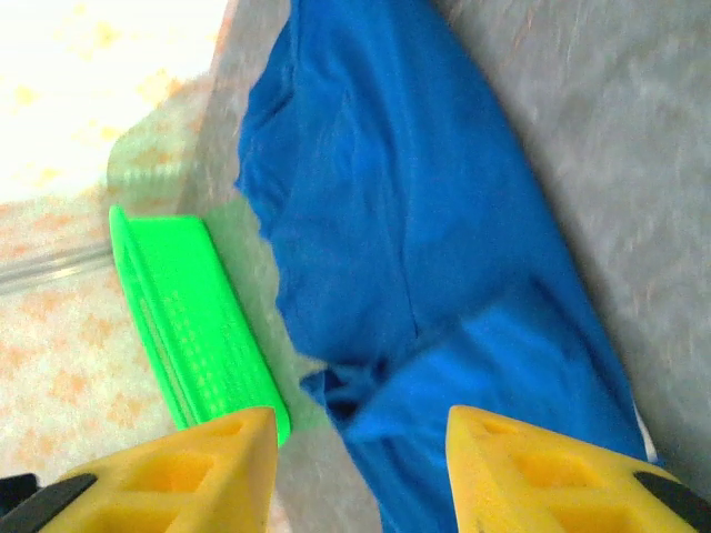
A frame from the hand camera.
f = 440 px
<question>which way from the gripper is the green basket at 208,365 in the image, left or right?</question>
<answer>left</answer>
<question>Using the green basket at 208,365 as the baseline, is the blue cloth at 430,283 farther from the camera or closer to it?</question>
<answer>closer</answer>
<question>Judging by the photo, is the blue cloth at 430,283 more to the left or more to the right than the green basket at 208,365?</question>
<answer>right</answer>
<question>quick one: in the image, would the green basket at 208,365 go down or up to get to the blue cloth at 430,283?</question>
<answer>up</answer>
